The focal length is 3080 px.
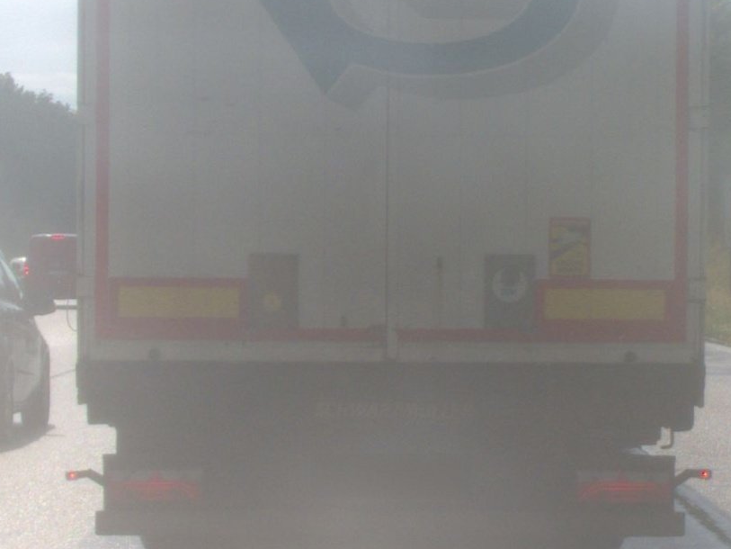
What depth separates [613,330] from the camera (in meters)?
12.2

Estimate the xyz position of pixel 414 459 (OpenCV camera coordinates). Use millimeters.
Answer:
(238, 895, 15056)

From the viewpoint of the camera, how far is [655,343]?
480 inches

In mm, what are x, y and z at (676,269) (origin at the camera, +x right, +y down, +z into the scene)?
(1252, -19, 12393)

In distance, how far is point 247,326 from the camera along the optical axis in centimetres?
1221

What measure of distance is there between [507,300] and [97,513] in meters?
1.86

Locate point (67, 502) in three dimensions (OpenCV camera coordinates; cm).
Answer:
(-118, 89, 1217)

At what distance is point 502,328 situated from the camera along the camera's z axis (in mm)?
12457

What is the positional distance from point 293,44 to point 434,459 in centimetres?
348

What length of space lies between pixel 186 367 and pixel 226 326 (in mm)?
286

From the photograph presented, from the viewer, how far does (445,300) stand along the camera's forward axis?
12.5 meters

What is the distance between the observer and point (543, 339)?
40.2 ft

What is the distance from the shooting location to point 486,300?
12.5 meters

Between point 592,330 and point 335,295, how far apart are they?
106cm

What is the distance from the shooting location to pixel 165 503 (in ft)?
40.6

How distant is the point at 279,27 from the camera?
12.2 meters

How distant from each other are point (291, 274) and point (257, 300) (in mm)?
283
